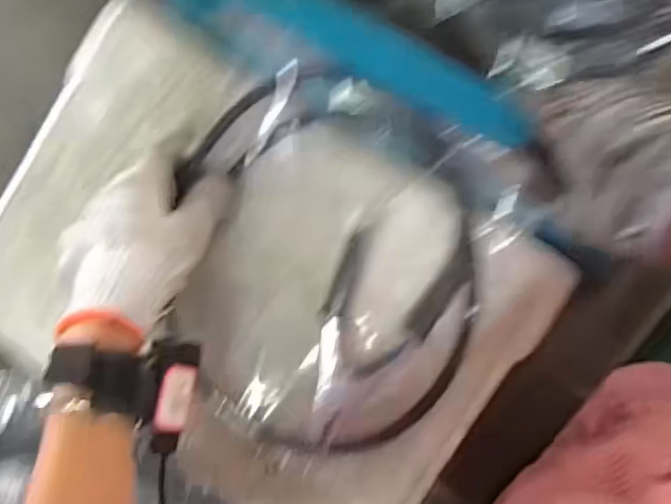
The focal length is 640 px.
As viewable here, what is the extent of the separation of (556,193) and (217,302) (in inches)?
9.53

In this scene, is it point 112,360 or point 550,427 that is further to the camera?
point 550,427

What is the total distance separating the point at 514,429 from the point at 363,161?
0.799 ft

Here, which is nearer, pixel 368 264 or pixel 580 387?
pixel 368 264

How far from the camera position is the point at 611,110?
36.0 cm

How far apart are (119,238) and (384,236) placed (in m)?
0.18

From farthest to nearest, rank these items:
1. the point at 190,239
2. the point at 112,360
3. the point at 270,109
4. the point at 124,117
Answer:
the point at 124,117 > the point at 270,109 > the point at 190,239 > the point at 112,360

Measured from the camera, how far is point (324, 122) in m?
0.46

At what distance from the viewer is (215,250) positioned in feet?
1.50

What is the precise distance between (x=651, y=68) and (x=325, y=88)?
24.2cm

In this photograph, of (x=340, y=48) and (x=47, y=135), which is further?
(x=47, y=135)

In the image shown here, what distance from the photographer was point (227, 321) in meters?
0.47

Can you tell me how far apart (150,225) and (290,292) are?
0.12m

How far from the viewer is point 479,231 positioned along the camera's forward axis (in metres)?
0.44

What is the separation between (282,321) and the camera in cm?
46.8

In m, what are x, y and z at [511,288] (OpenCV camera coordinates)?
(0.121, 0.025, 0.444)

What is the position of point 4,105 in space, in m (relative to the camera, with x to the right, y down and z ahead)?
(-0.324, -0.143, 0.619)

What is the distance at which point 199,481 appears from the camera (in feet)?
1.50

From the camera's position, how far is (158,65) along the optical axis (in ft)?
1.59

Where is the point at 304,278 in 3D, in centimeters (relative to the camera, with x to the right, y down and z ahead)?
(-2.3, 1.9, 46.4)

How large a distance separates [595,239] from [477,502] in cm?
25.4

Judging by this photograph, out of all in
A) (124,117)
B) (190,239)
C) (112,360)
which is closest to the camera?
(112,360)

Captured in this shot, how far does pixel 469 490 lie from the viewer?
50.6cm
